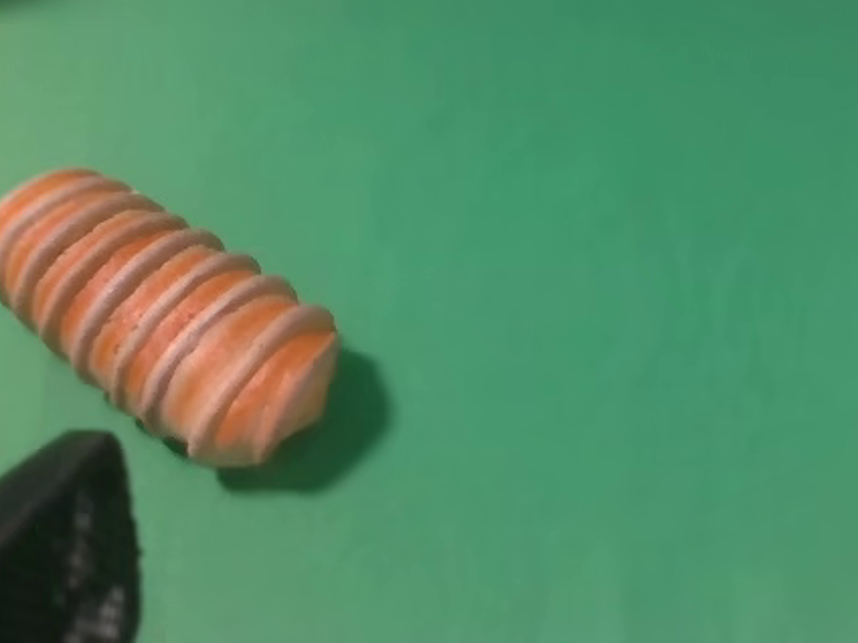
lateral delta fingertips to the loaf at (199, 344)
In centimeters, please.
Left by 11.4 cm.
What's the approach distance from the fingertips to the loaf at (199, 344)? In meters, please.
Approx. 0.233 m.
